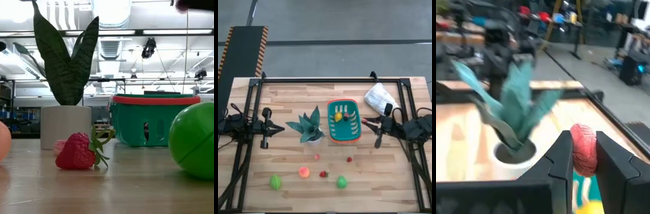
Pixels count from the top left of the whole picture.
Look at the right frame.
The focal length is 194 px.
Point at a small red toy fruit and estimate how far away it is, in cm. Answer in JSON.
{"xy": [583, 155], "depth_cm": 9.1}
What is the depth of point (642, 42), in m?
3.340
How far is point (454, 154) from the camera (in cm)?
43.4
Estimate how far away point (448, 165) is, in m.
0.408
